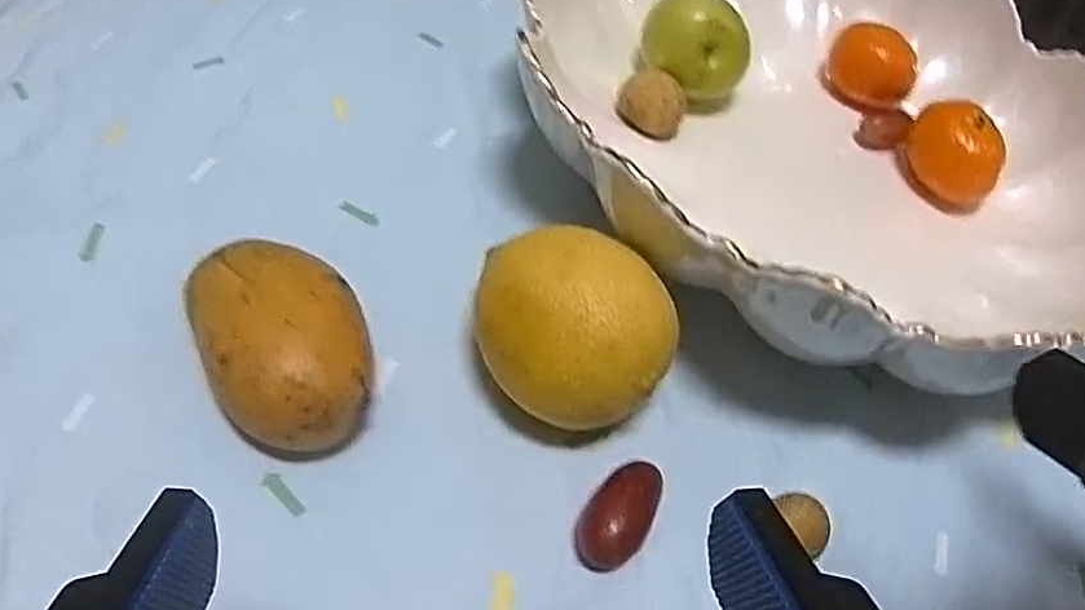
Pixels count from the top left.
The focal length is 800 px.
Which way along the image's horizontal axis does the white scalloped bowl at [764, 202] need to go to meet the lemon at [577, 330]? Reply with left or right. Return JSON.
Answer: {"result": "left"}
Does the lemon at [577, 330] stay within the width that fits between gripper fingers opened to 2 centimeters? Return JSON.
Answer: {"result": false}
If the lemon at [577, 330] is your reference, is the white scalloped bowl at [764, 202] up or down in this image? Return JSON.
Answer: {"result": "up"}
